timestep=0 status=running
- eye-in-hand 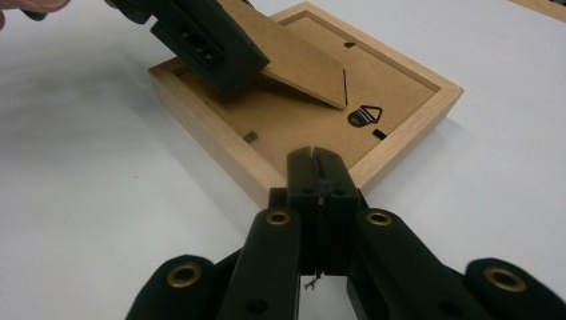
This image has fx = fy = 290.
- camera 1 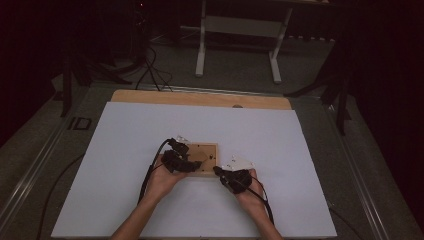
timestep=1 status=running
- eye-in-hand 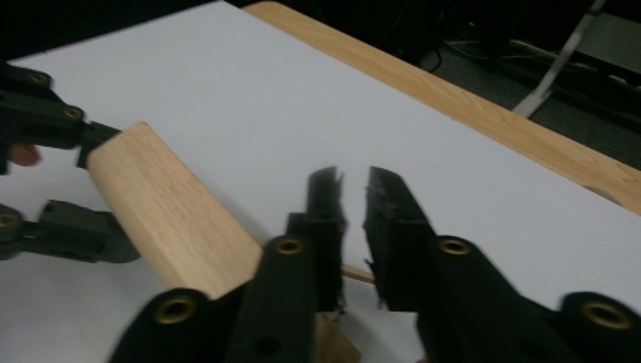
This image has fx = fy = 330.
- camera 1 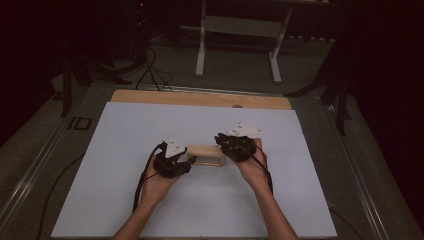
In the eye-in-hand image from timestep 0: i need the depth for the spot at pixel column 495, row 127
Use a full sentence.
The z-distance from the camera to the spot at pixel column 495, row 127 is 18.1 centimetres.
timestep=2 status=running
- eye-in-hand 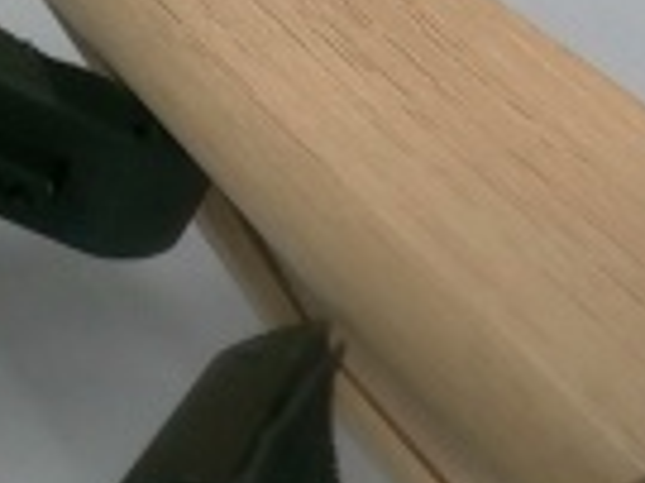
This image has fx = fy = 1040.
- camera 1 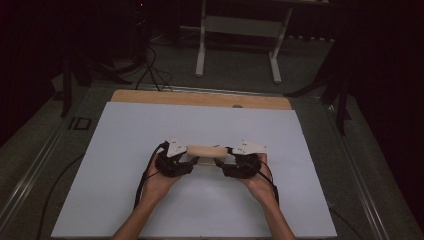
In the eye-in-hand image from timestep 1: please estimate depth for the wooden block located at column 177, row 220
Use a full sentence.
The wooden block located at column 177, row 220 sits 10.9 centimetres from the camera.
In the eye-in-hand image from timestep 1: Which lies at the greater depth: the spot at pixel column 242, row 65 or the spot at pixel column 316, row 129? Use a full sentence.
Depth comparison of the spot at pixel column 242, row 65 and the spot at pixel column 316, row 129: the farther is the spot at pixel column 242, row 65.
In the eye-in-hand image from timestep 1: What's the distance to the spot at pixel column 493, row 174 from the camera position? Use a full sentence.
Along the camera's viewing axis, the spot at pixel column 493, row 174 is 29.6 centimetres out.
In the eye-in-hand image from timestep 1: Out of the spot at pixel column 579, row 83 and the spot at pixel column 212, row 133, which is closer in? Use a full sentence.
Between the spot at pixel column 212, row 133 and the spot at pixel column 579, row 83, the nearer to the camera turns out to be the spot at pixel column 212, row 133.
